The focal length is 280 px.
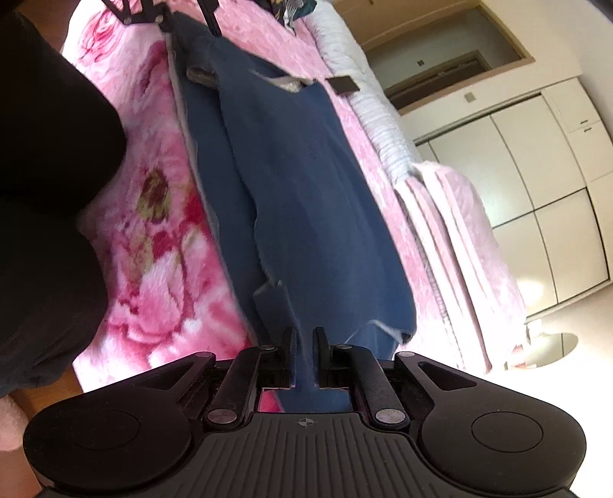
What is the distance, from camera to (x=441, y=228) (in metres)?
0.833

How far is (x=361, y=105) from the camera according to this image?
34.46 inches

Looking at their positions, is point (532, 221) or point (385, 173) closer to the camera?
point (385, 173)

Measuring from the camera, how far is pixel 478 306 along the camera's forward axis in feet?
2.417

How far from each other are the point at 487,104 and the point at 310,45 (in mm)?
1679

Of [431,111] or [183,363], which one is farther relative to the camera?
[431,111]

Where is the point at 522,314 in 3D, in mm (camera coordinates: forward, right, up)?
(674, 669, -147)

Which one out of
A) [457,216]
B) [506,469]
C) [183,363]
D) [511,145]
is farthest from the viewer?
[511,145]

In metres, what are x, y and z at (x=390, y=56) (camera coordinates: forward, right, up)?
(2.306, 0.920, 2.184)

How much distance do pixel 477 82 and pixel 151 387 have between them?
100.33 inches

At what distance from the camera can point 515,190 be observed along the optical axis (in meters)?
1.709

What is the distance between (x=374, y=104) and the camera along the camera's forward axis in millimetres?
863

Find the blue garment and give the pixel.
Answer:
(299, 191)

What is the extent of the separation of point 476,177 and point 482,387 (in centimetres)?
232.9

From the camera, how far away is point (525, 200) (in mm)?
1678

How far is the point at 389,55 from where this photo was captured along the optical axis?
90.54 inches

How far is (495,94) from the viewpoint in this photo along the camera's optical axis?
5.069 ft

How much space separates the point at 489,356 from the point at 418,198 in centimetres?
55.1
